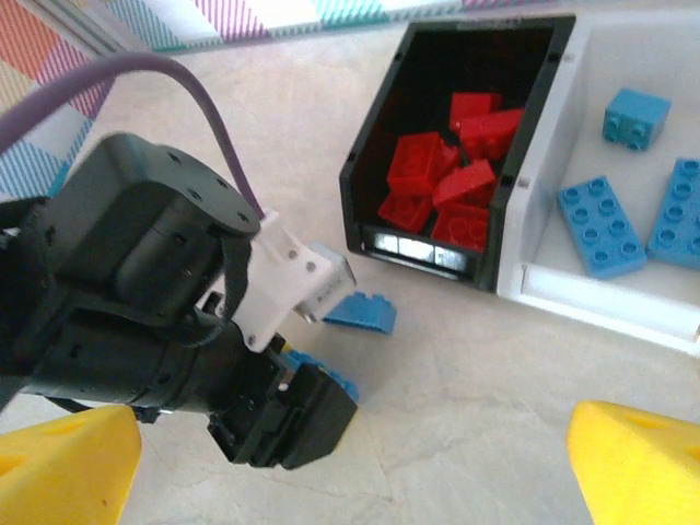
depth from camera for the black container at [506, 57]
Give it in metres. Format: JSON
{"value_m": 0.312}

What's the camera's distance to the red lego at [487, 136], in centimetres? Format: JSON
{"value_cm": 32.1}

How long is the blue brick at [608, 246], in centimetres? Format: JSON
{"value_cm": 6.6}

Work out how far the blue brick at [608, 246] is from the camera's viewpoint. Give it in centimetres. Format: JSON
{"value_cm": 27.1}

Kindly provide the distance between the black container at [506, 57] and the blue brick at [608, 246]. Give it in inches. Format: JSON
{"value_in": 6.1}

